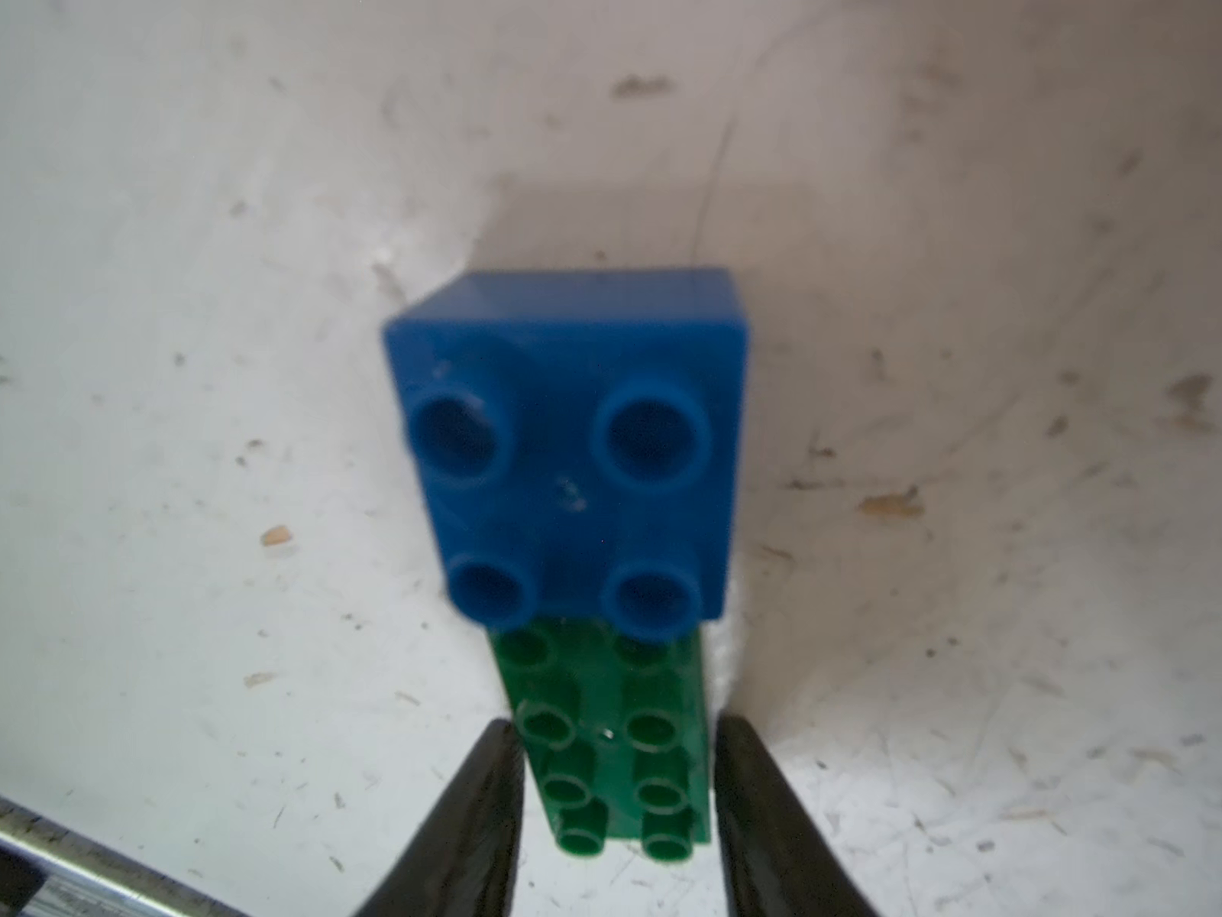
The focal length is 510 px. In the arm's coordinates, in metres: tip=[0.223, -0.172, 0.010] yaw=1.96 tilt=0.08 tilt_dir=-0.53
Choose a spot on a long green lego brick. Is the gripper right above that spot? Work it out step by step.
Long green lego brick: at (606, 740)
Spot straight below the gripper: (618, 747)
Offset right in the image ≈ -0.002 m
Offset up in the image ≈ 0.015 m
Image right, in the arm's axes = (cos(yaw), sin(yaw)) = (cos(1.96), sin(1.96)) = (-0.379, 0.925)
Image up, in the arm's axes = (-sin(yaw), cos(yaw)) = (-0.925, -0.379)
Move = offset right * image right + offset up * image up = -0.002 * (-0.379, 0.925) + 0.015 * (-0.925, -0.379) = (-0.013, -0.008) m
Goal = tip + move = (0.223, -0.172) + (-0.013, -0.008) = (0.210, -0.180) m
Distance to move = sqrt((-0.013)^2 + (-0.008)^2) = 0.015 m
Lined up (within 0.02 m)? 0.015 < 0.02, so yes
